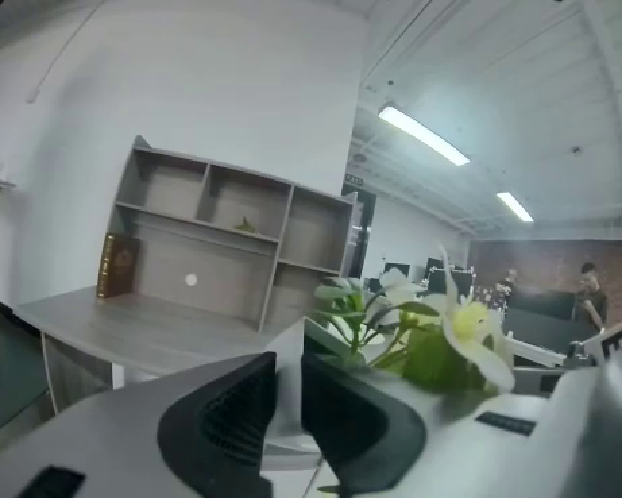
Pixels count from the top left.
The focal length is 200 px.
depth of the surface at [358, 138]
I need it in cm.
256.9 centimeters.
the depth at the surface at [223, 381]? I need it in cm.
6.6 centimeters.
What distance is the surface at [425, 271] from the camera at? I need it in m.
4.340 meters.
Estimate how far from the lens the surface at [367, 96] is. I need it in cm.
189.1 centimeters.
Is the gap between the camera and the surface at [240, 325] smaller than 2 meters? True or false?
True.
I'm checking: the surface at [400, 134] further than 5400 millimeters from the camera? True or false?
False.
